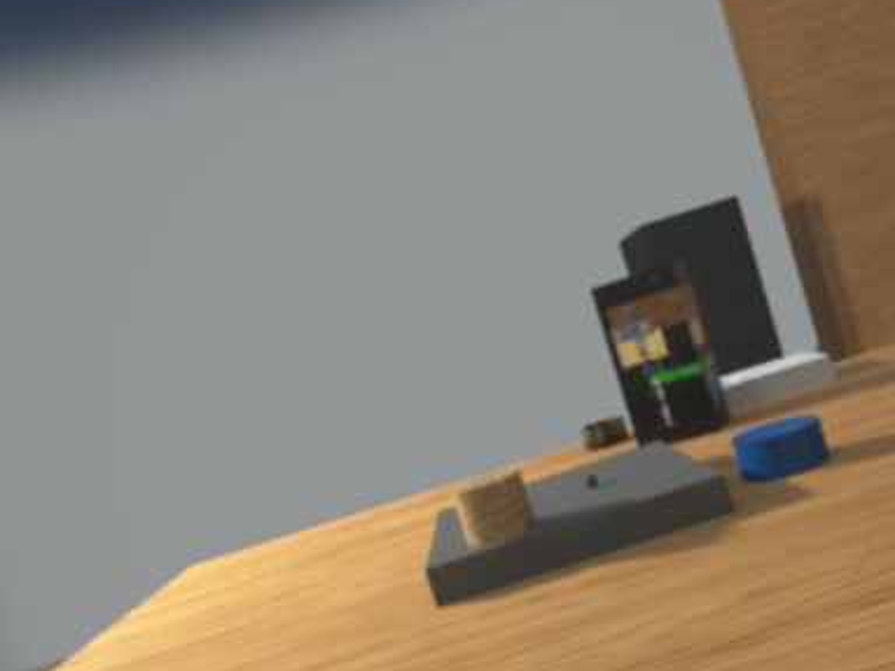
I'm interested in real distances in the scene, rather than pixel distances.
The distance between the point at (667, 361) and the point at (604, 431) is 10.0 cm.
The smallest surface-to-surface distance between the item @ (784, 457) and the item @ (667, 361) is 14.3 cm.
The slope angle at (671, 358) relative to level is 90°.
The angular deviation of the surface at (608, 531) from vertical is 0°.
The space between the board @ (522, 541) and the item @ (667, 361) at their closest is 8.3 cm.
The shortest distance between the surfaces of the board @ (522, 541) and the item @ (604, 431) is 15.8 cm.
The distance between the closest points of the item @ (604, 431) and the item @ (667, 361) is 3.4 cm.
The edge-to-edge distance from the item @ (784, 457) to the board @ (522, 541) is 1.9 cm.
